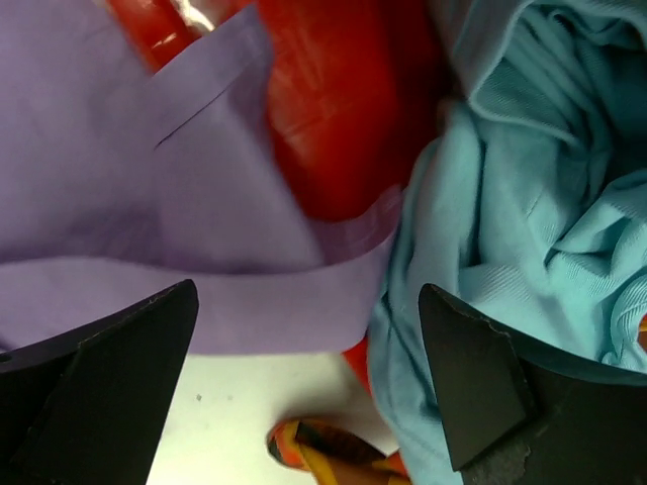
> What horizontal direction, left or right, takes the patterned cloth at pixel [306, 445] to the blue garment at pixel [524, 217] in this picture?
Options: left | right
right
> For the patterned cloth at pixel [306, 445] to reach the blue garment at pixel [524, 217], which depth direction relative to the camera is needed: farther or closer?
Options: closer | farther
closer
